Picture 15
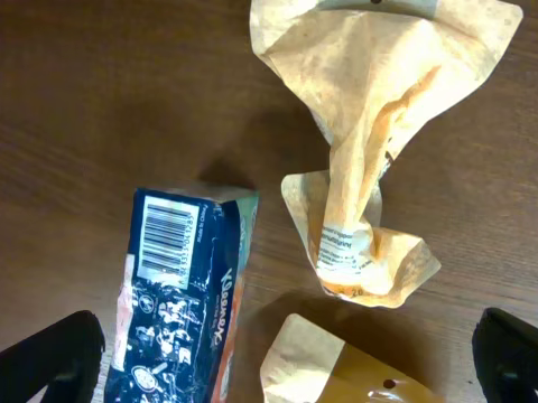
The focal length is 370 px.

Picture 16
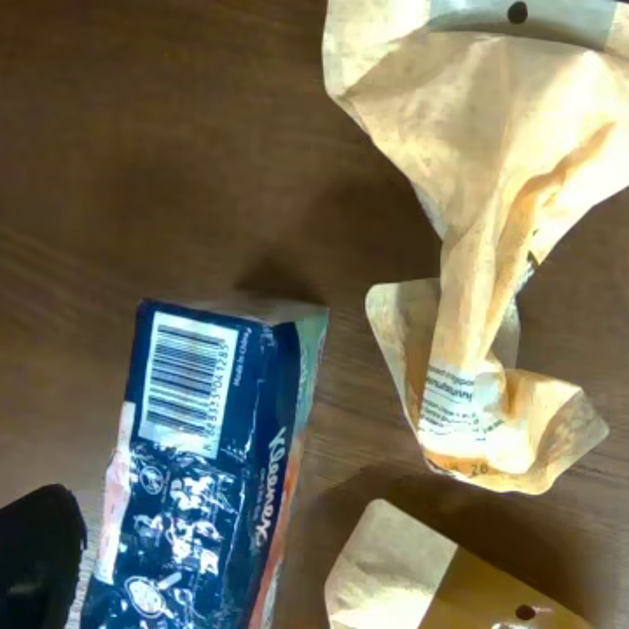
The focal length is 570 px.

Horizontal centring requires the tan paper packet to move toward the left.
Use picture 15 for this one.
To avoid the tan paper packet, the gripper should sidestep left.
